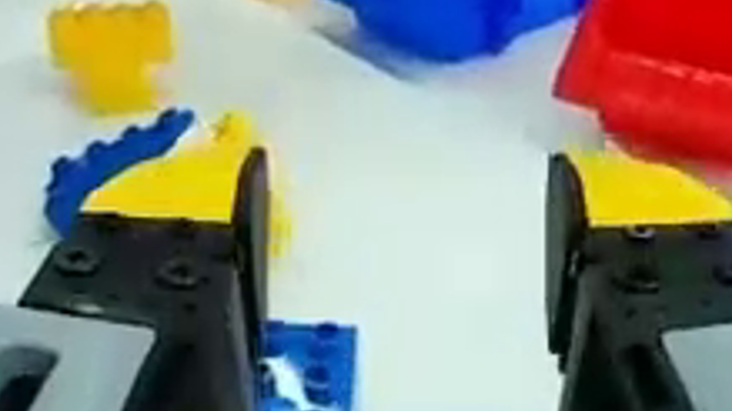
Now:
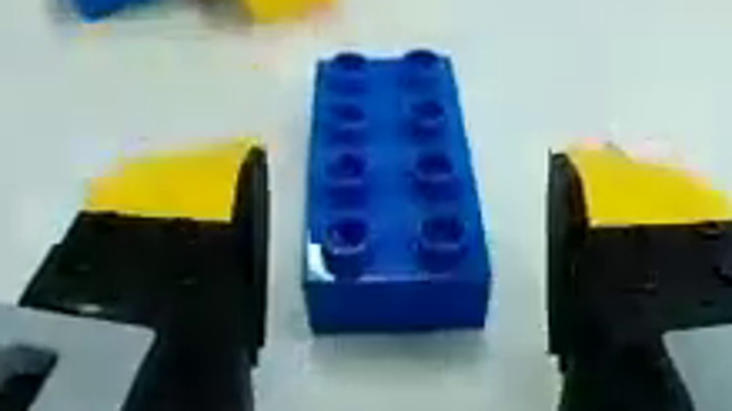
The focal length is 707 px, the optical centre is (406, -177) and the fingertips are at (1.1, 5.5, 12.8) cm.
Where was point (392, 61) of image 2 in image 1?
[307, 328]
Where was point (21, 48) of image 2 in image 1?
[11, 261]
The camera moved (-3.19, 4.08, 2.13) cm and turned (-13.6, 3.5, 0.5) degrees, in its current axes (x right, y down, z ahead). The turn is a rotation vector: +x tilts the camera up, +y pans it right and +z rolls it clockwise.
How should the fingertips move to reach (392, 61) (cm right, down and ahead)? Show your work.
Same point in image 1: (307, 328)
Lens distortion: too large to triangulate
Depth ≈ 15.4 cm
Right of the camera ≈ -0.3 cm
Down from the camera ≈ 5.4 cm
Offset = (right, down, depth) - fingertips = (-0.3, 5.4, 15.4) - (1.1, 5.5, 12.8) = (-1.4, -0.1, 2.6) cm
Between the fingers? no
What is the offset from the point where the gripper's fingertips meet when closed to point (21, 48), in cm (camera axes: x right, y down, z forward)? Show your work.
Same point in image 1: (11, 261)
Lens distortion: too large to triangulate
Depth ≈ 18.3 cm
Right of the camera ≈ -11.6 cm
Down from the camera ≈ 6.8 cm
Offset = (right, down, depth) - fingertips = (-11.6, 6.8, 18.3) - (1.1, 5.5, 12.8) = (-12.7, 1.3, 5.5) cm
Between the fingers? no
